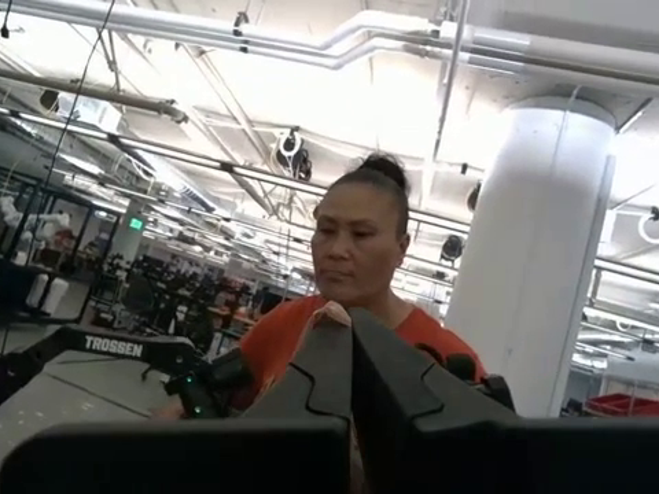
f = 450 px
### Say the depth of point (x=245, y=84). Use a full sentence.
The image puts point (x=245, y=84) at a depth of 3.89m.

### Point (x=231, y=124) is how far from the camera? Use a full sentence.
The distance between the lens and point (x=231, y=124) is 4.60m.

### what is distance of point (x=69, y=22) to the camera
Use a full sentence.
The distance from the camera to point (x=69, y=22) is 3.15m.

